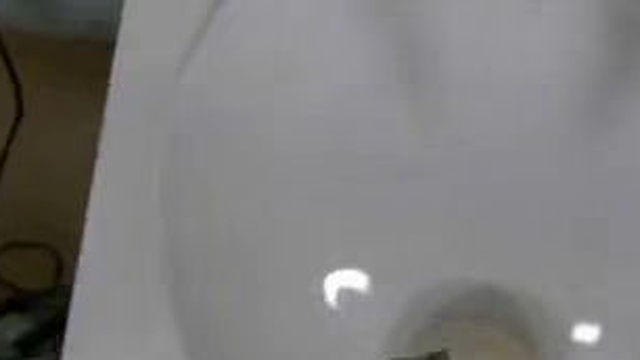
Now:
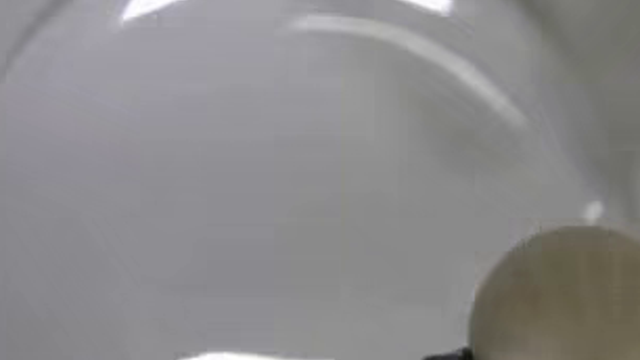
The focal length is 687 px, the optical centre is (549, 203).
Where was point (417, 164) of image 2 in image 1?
[620, 156]
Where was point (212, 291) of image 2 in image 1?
[390, 249]
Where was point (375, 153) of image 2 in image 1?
[580, 137]
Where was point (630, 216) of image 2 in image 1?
out of view
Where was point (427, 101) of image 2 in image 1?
out of view
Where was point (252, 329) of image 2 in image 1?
[422, 294]
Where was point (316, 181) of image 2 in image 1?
[516, 155]
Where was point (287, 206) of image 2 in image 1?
[482, 175]
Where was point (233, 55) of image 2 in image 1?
[459, 8]
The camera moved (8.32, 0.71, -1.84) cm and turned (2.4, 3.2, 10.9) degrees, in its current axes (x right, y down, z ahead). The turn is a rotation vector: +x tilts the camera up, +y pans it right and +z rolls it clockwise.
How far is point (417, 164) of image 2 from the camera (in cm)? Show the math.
Same point in image 1: (620, 156)
Lens distortion: small
Without the rotation = (620, 156) rotated by (-2.4, -3.2, -10.9) degrees = (574, 176)
Shift in x = 574 - 417 = 157 px
Pixels from centre = 574 - 549 = 25 px
Depth = (focal length · move right - pixels from centre · move ahead) / shift = (687 · 8.32 - 25 · (-1.84)) / 157 = (5715.84 - (-46)) / 157 = 5761.84 / 157 = 36.7 cm
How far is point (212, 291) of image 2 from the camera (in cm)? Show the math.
Same point in image 1: (390, 249)
Lens distortion: small
Without the rotation = (390, 249) rotated by (-2.4, -3.2, -10.9) degrees = (363, 312)
Shift in x = 363 - 212 = 151 px
Pixels from centre = 363 - 549 = -186 px
Depth = (focal length · move right - pixels from centre · move ahead) / shift = (687 · 8.32 - (-186) · (-1.84)) / 151 = (5715.84 - 342.24) / 151 = 5373.6 / 151 = 35.6 cm
